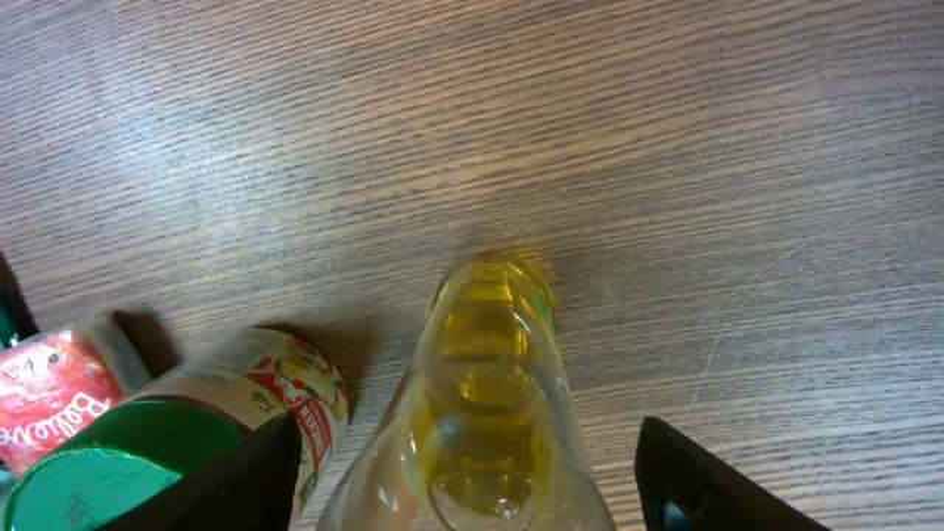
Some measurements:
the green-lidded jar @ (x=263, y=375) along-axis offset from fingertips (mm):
57
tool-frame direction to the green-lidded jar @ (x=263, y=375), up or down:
down
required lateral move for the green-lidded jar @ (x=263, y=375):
left
